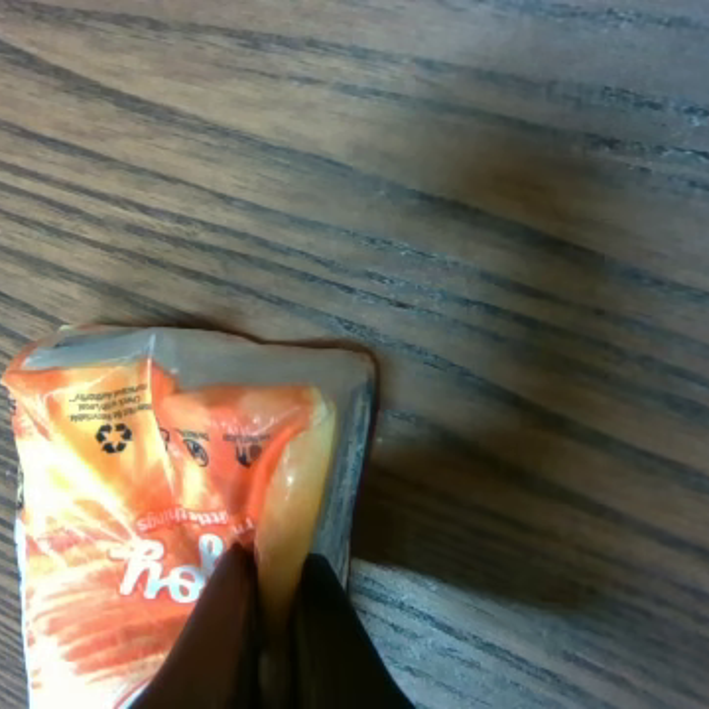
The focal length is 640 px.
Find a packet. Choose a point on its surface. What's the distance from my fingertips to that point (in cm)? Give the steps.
Where the fingertips would meet: pixel (282, 586), depth ≈ 9.5 cm
Packet: pixel (192, 430), depth ≈ 9.2 cm
Ahead = object depth − fingertip depth = 9.2 − 9.5 = -0.3 cm
Right of the fingertips ≈ -1.3 cm
Down from the fingertips ≈ -2.4 cm
Straight-line distance = √(ahead² + right² + down²) = √((-0.3)² + (-1.3)² + (-2.4)²) = 2.7 cm
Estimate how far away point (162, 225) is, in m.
0.105
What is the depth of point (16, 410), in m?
0.104
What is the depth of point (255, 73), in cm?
9.5
